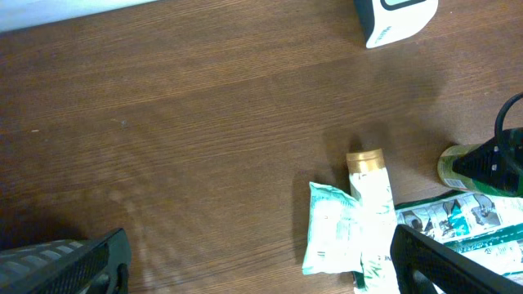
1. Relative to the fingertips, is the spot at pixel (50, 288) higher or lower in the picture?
lower
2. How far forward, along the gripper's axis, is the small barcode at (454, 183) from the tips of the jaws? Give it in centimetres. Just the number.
23.1
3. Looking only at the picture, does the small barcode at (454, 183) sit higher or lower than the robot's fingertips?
higher
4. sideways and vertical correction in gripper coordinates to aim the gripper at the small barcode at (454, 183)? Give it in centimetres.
26.4 right, then 13.0 down
